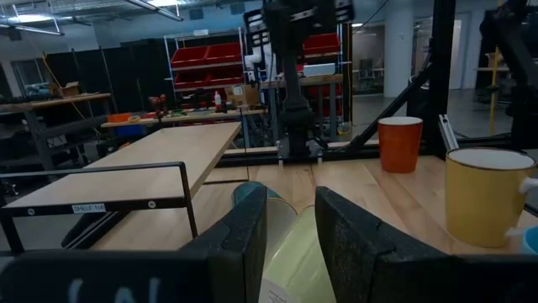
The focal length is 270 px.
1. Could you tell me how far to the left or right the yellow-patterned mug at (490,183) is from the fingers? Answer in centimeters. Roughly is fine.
Right: 26 centimeters.
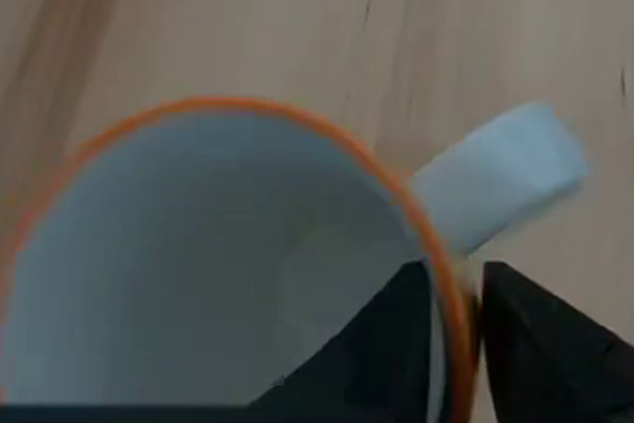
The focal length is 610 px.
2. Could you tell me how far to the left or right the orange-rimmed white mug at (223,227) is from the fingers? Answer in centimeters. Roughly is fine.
Left: 5 centimeters.
